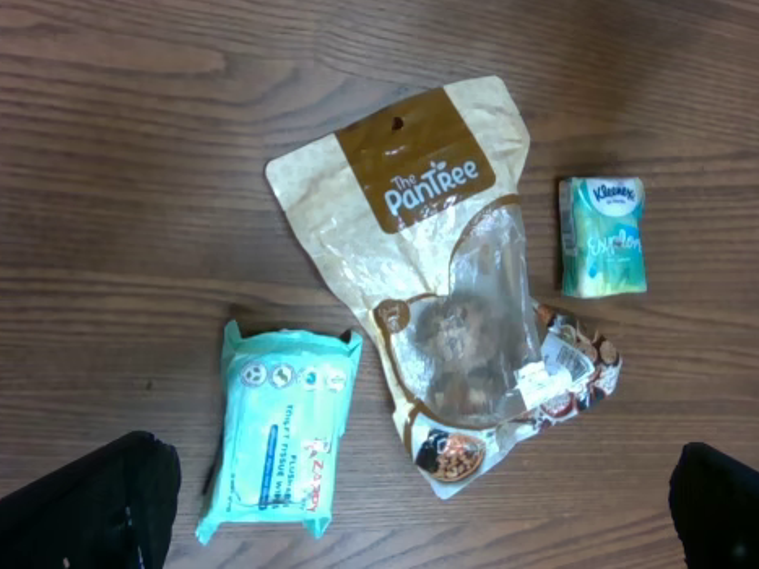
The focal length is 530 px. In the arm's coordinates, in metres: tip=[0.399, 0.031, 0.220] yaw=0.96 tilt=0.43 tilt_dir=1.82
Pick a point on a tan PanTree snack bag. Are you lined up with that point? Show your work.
Tan PanTree snack bag: pixel (394, 192)
Where the gripper would land: (308, 285)
Error right in the picture: about 0.045 m
Error up in the picture: about 0.053 m
Picture right, in the arm's axes = (cos(yaw), sin(yaw)) = (cos(0.96), sin(0.96)) = (0.574, 0.819)
Picture up, in the arm's axes = (-sin(yaw), cos(yaw)) = (-0.819, 0.574)
Move = error right * picture right + error up * picture up = 0.045 * (0.574, 0.819) + 0.053 * (-0.819, 0.574) = (-0.018, 0.067) m
Goal = tip + move = (0.399, 0.031) + (-0.018, 0.067) = (0.381, 0.098) m
Distance to move = sqrt((-0.018)^2 + 0.067^2) = 0.069 m
Lined up (within 0.02 m)? 0.069 >= 0.02, so no
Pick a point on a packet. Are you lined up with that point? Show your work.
Packet: pixel (290, 368)
Where the gripper would land: (308, 285)
Error right in the picture: about -0.013 m
Error up in the picture: about -0.043 m
Picture right, in the arm's axes = (cos(yaw), sin(yaw)) = (cos(0.96), sin(0.96)) = (0.574, 0.819)
Picture up, in the arm's axes = (-sin(yaw), cos(yaw)) = (-0.819, 0.574)
Move = error right * picture right + error up * picture up = -0.013 * (0.574, 0.819) + (-0.043) * (-0.819, 0.574) = (0.028, -0.035) m
Goal = tip + move = (0.399, 0.031) + (0.028, -0.035) = (0.427, -0.004) m
Distance to move = sqrt(0.028^2 + (-0.035)^2) = 0.045 m
Lined up (within 0.02 m)? 0.045 >= 0.02, so no
